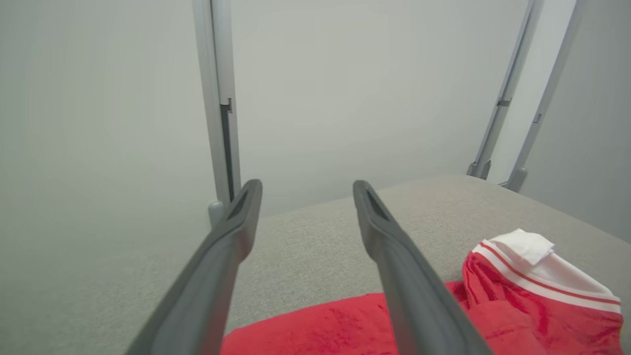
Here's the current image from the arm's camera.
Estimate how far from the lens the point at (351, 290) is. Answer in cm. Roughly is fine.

26

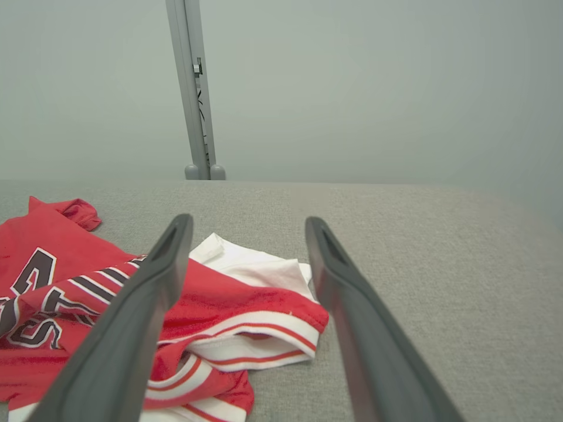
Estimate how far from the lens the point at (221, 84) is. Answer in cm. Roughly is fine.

62

